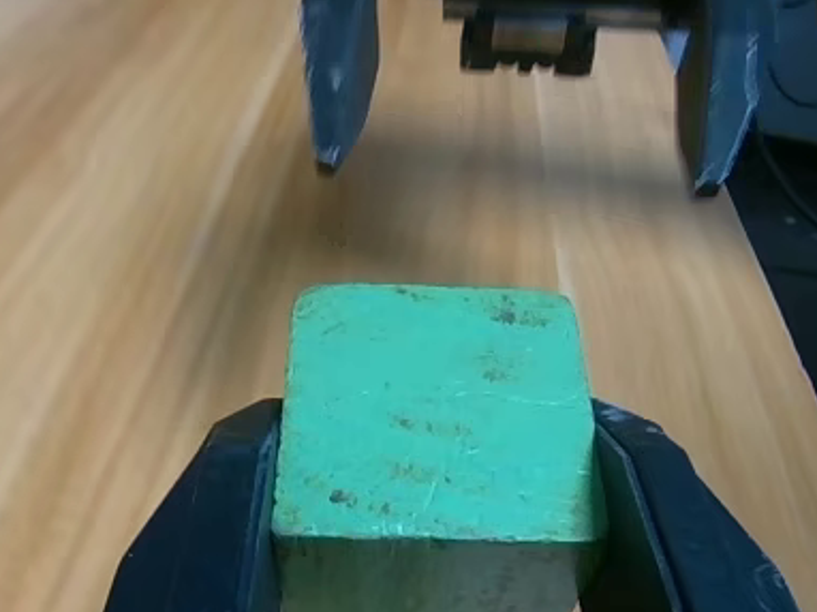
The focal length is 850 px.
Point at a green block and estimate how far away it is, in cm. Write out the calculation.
Pixel: (443, 518)
Edges: (277, 465), (596, 473)
Size in pixels = sqrt((596 - 277)^2 + (473 - 465)^2) = 319 px
Real size ≈ 4.0 cm
Distance from the camera = focal length * real size / size in pixels = 850 * 4.0 / 319 = 10.7 cm
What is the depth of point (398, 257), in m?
0.337
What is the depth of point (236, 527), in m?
0.093
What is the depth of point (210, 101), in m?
0.419
